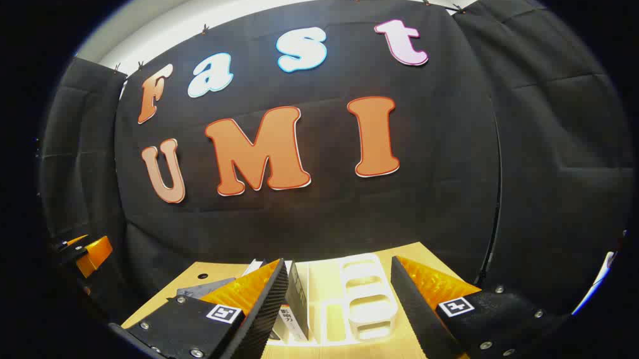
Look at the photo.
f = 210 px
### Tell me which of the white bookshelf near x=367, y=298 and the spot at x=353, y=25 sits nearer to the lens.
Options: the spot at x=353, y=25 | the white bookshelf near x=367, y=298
the white bookshelf near x=367, y=298

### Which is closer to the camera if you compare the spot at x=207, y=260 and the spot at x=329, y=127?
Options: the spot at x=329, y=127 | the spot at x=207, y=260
the spot at x=329, y=127

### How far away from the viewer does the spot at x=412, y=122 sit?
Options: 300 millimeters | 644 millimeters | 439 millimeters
644 millimeters

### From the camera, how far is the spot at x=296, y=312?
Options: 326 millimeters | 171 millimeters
326 millimeters

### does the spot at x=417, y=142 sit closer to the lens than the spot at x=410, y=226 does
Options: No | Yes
Yes

